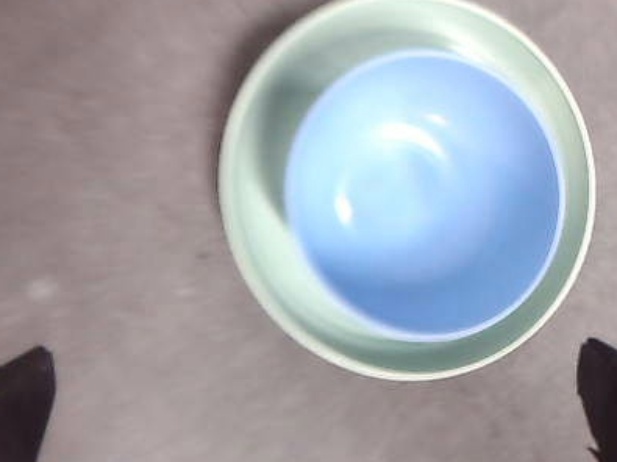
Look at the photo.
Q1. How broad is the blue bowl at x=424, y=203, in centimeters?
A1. 13.8

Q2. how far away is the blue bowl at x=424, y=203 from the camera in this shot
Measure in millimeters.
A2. 385

